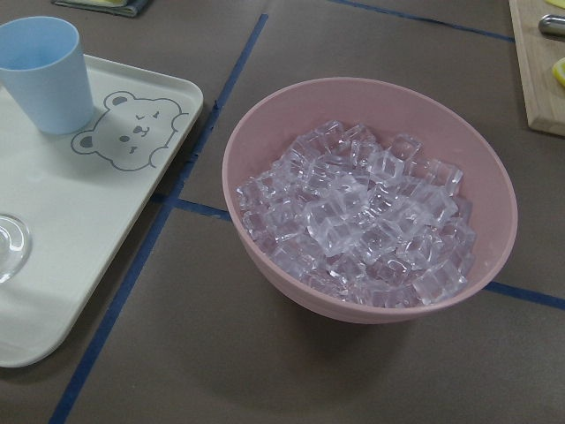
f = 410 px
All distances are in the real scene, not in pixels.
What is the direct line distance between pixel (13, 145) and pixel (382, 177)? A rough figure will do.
0.34 m
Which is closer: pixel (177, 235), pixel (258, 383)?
pixel (258, 383)
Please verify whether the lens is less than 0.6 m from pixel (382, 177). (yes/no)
yes
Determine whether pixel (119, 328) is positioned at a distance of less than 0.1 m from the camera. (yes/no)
no
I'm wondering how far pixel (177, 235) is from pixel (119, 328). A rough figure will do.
0.09 m
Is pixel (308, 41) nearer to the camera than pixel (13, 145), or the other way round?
pixel (13, 145)
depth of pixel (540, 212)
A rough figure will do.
0.40 m
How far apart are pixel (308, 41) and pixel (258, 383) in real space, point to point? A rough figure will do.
0.41 m
